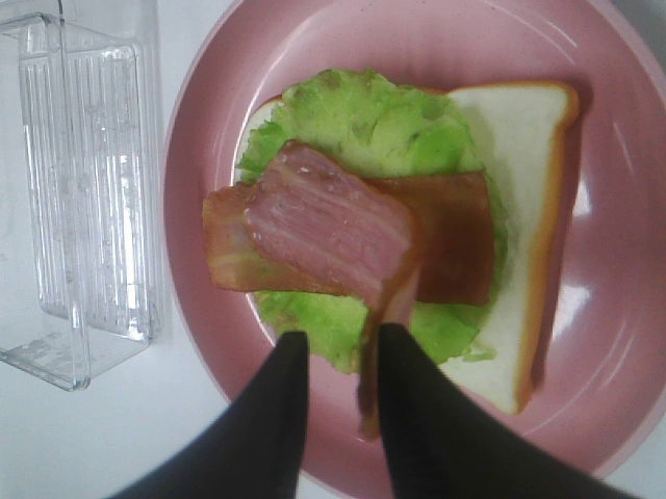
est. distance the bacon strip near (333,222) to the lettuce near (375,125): 3.7 cm
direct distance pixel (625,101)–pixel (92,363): 27.9 cm
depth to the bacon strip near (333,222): 18.8 cm
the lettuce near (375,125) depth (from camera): 18.0 cm
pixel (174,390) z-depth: 30.4 cm
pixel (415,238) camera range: 16.8 cm
